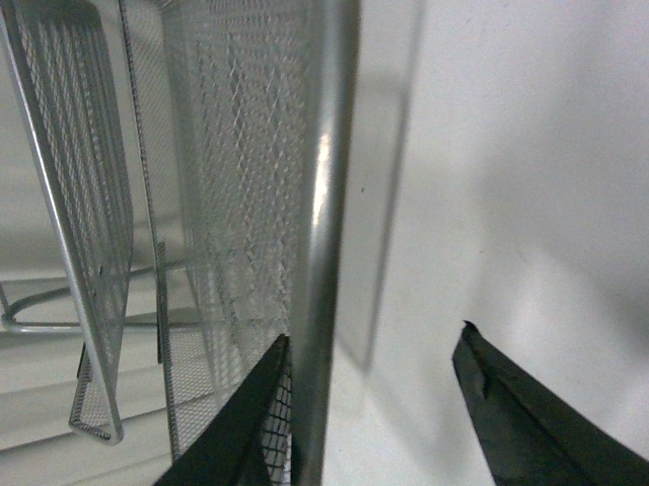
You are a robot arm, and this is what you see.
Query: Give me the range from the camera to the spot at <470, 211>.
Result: 6.0 inches
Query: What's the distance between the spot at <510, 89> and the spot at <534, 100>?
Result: 0.4 inches
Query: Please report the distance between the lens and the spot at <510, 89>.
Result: 5.0 inches
